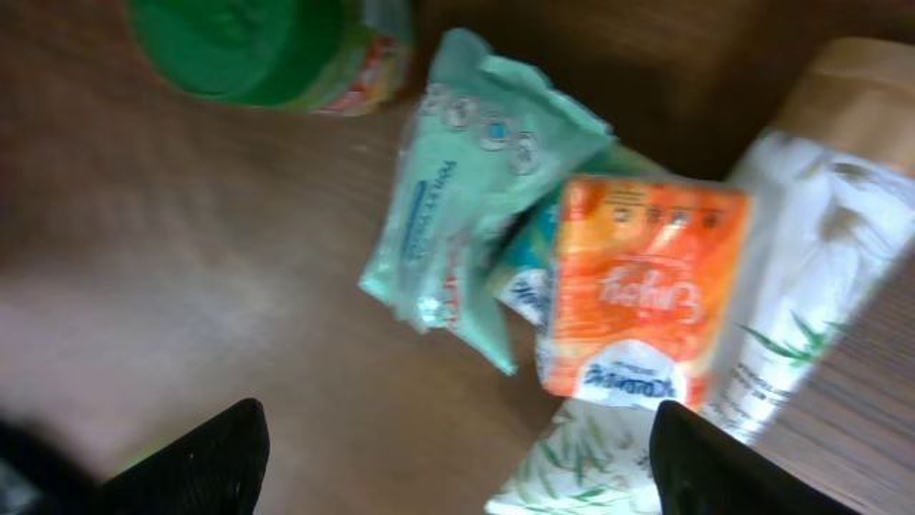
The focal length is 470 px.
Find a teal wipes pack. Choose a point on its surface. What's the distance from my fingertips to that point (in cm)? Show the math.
Where the fingertips would meet: pixel (452, 426), depth ≈ 9.5 cm
Teal wipes pack: pixel (472, 200), depth ≈ 16.1 cm
Forward = object depth − fingertip depth = 16.1 − 9.5 = 6.6 cm
Right of the fingertips ≈ 0.7 cm
Down from the fingertips ≈ -5.4 cm
Straight-line distance = √(forward² + right² + down²) = √(6.6² + 0.7² + (-5.4)²) = 8.6 cm
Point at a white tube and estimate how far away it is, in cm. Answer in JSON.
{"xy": [801, 272], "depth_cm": 13.3}
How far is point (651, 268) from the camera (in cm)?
13.9
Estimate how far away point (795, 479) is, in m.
0.06
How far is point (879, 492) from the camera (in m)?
0.18
